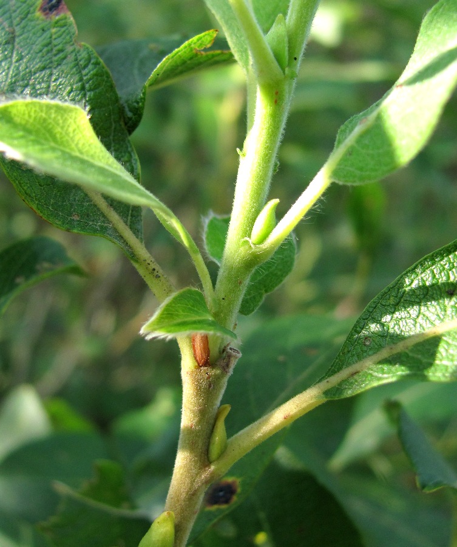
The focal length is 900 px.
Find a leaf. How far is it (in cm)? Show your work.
Position in the image: (266, 389)
Endpoints: (191, 539), (308, 316)
Span in pixels = √((308 - 191)² + (539 - 316)²) = 252 px
Real span ≈ 4.6 cm
Distance = focal length · real span / span in pixels = 900 · 4.6 / 252 = 16.4 cm
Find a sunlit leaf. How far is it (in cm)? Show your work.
Position in the image: (182, 318)
Endpoints: (142, 326), (231, 331)
Span in pixels = √((231 - 142)² + (331 - 326)²) = 89 px
Real span ≈ 1.1 cm
Distance = focal length · real span / span in pixels = 900 · 1.1 / 89 = 11.1 cm
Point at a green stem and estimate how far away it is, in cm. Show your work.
Position in the image: (138, 251)
Endpoints: (85, 188), (168, 295)
Span in pixels = √((168 - 85)² + (295 - 188)²) = 135 px
Real span ≈ 1.9 cm
Distance = focal length · real span / span in pixels = 900 · 1.9 / 135 = 12.7 cm
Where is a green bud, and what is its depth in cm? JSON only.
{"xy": [218, 434], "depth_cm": 11.9}
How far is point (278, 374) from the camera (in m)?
0.166
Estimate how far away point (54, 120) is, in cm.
10.6
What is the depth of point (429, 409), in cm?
22.3
